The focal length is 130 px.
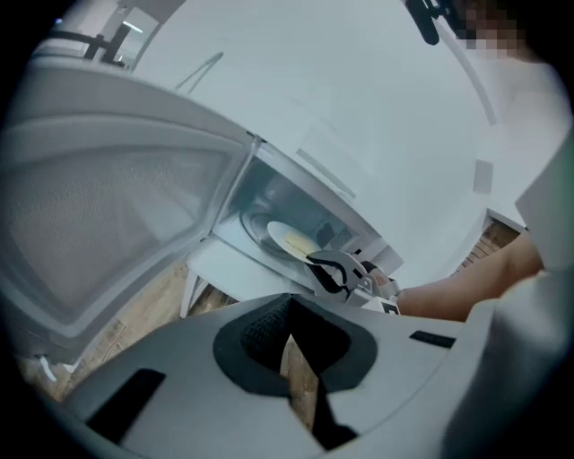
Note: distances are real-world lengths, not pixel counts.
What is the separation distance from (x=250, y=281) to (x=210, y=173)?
0.235 meters

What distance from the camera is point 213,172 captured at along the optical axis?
6.73 inches

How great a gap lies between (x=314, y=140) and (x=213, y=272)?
544 millimetres

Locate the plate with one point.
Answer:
(276, 233)

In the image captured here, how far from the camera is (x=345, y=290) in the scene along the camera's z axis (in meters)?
0.176

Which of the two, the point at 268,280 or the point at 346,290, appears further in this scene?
the point at 268,280

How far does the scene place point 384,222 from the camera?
0.602 meters

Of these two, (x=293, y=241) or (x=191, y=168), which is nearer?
(x=191, y=168)

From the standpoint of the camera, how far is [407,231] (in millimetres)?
617

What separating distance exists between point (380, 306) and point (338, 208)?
181 mm

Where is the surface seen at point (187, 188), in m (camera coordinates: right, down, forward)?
(-0.128, -0.050, 0.145)

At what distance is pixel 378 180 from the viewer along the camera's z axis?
1.707 ft

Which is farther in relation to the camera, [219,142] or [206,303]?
[206,303]

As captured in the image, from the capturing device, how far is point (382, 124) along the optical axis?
41.6 centimetres

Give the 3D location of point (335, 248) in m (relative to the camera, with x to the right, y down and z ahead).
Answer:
(0.117, 0.052, 0.326)

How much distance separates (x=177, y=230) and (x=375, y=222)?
73.8 centimetres

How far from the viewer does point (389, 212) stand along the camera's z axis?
0.577 metres

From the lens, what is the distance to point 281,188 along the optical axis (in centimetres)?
50.3
